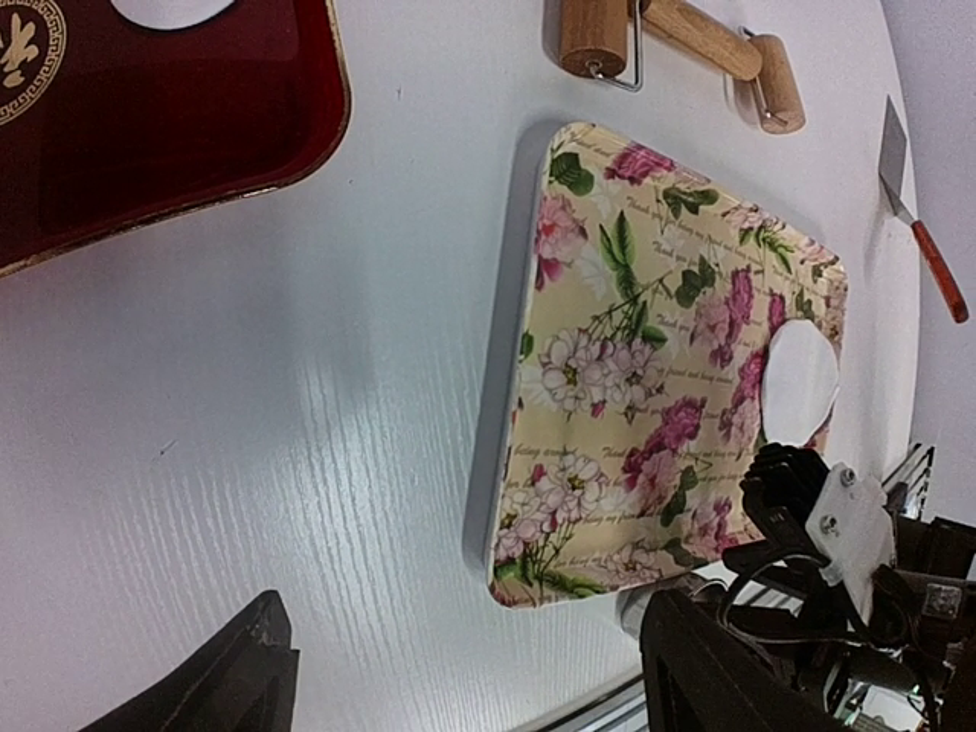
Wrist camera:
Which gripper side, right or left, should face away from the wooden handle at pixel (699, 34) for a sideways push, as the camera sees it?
left
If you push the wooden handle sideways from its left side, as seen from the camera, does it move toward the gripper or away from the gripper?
away from the gripper
